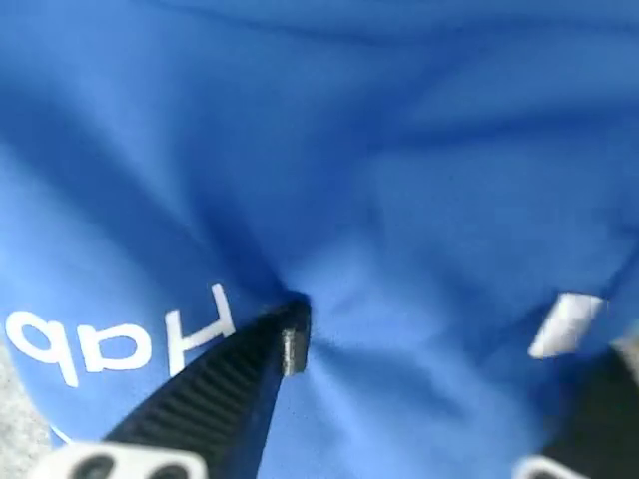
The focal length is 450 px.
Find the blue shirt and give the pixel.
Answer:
(400, 149)

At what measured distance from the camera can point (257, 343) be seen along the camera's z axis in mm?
109

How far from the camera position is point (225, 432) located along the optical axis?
0.086m

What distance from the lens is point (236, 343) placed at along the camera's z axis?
108mm

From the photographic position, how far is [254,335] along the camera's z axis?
11.2cm

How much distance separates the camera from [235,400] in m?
0.093

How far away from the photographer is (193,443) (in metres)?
0.082

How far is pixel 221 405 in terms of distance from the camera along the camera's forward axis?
9.1 centimetres

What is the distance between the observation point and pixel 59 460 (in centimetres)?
7.0
